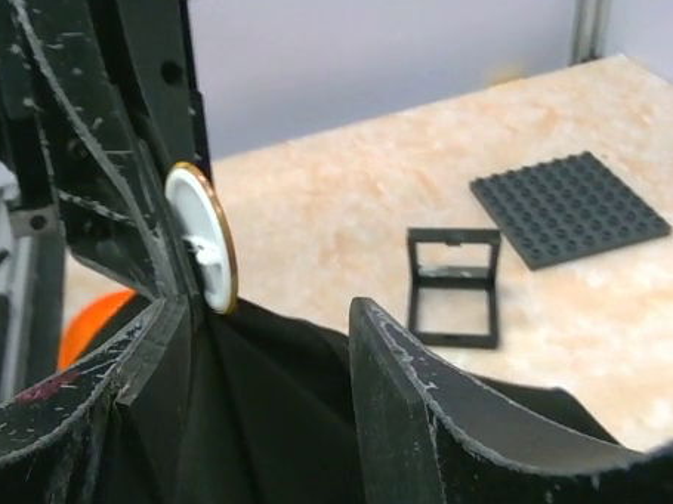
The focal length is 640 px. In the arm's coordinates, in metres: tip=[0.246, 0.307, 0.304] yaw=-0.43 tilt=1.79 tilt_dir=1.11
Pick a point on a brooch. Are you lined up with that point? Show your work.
Brooch: at (198, 234)
Where the gripper would land if it went straight down: below the picture
Error right in the picture ~ -0.019 m
Error up in the picture ~ 0.034 m
Picture right, in the arm's axes = (cos(yaw), sin(yaw)) = (cos(-0.43), sin(-0.43)) = (0.909, -0.417)
Picture up, in the arm's axes = (-sin(yaw), cos(yaw)) = (0.417, 0.909)
Move = error right * picture right + error up * picture up = -0.019 * (0.909, -0.417) + 0.034 * (0.417, 0.909) = (-0.003, 0.039) m
Goal = tip + move = (0.246, 0.307) + (-0.003, 0.039) = (0.243, 0.346) m
Distance to move = sqrt((-0.003)**2 + 0.039**2) = 0.039 m
Lined up (within 0.02 m)? 0.039 >= 0.02, so no
